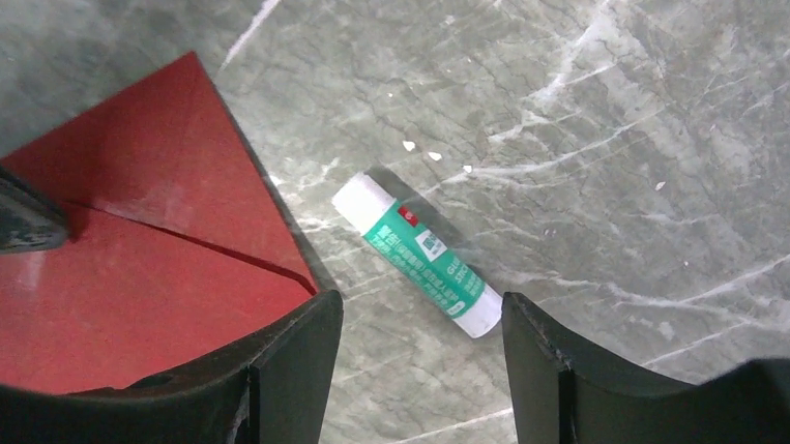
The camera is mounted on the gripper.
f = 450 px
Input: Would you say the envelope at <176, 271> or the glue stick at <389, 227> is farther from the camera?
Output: envelope
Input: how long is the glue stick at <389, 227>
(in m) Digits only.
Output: 0.08
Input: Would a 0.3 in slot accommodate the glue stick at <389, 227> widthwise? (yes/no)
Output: no
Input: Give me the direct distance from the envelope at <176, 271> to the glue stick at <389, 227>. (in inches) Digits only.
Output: 4
